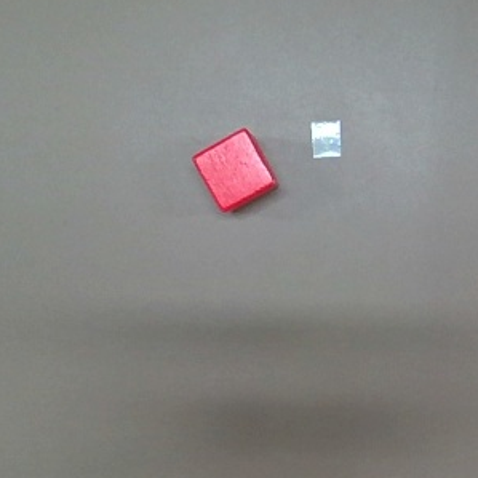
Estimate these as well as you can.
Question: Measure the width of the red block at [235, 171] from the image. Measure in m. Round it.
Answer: 0.05 metres

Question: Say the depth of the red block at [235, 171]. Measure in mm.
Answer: 484 millimetres

